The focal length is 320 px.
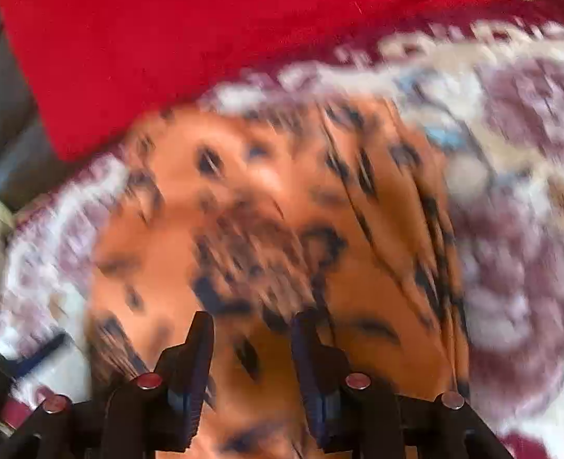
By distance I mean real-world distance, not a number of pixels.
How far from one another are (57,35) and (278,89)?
1.420 feet

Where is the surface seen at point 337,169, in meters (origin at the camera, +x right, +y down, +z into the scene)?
(0.030, -0.032, 0.168)

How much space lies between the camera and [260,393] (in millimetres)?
121

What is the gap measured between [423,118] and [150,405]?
9.17 inches

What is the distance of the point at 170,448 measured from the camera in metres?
0.060

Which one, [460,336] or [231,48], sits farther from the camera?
[231,48]

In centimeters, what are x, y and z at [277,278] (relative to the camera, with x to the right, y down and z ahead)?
(-0.2, 2.2, 14.3)

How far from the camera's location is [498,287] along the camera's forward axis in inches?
5.52

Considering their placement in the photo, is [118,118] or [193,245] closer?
[193,245]

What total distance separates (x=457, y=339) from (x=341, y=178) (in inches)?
3.89

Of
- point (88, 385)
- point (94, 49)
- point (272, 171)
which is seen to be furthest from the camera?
point (94, 49)

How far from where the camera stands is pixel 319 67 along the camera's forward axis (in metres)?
0.289

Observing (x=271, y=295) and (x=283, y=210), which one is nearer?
(x=271, y=295)

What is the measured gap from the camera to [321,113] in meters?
0.179

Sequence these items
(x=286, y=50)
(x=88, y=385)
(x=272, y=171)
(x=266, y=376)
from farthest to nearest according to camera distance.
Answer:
(x=286, y=50) > (x=88, y=385) > (x=272, y=171) > (x=266, y=376)

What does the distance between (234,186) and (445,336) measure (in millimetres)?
139

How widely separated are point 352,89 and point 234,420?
0.256m

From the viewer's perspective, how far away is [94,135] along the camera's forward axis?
18.13 inches

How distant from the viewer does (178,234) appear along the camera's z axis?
0.167 meters

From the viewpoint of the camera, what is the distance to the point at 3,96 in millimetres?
472

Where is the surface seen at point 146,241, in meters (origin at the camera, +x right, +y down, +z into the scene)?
(-0.077, 0.007, 0.173)

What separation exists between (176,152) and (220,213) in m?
0.076

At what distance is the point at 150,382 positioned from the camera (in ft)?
0.236
